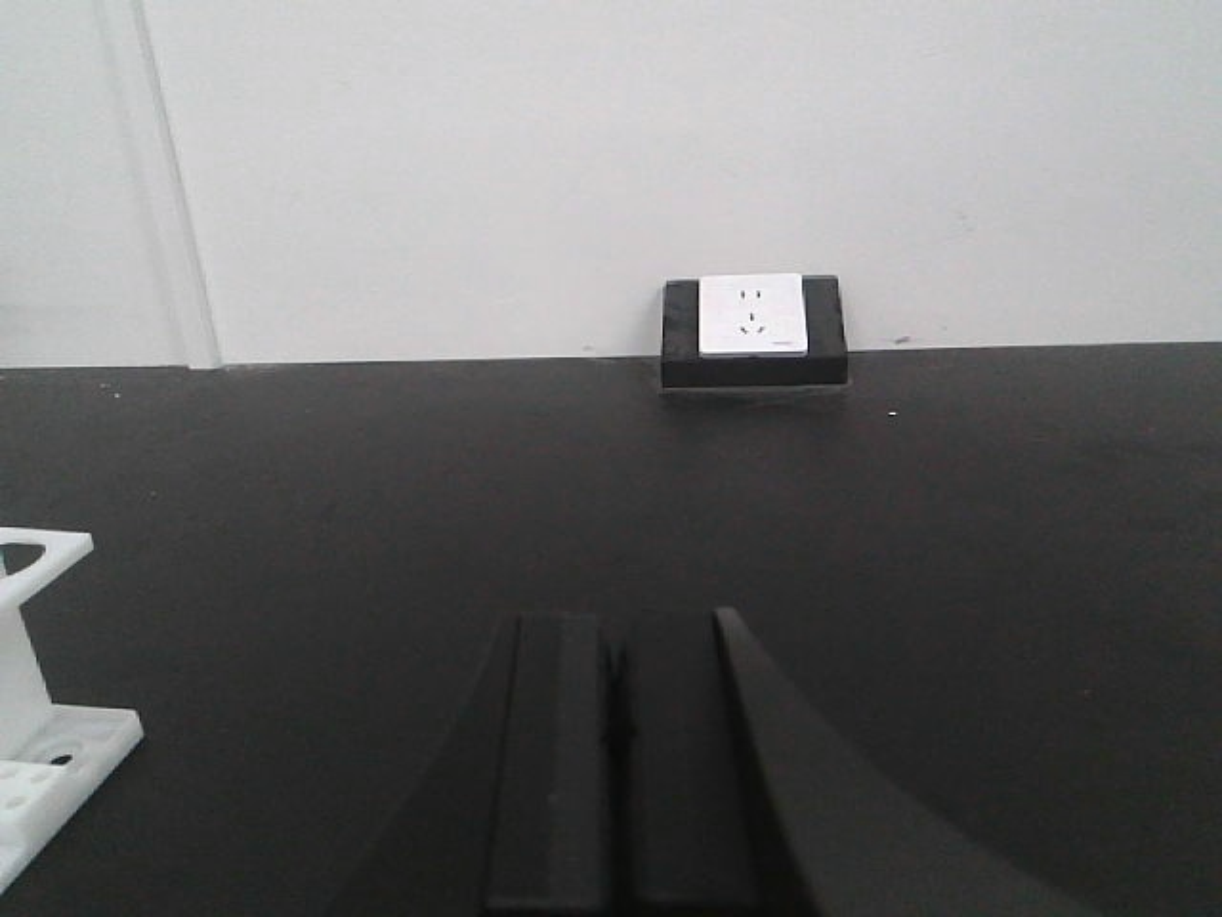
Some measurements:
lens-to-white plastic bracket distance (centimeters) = 35.8
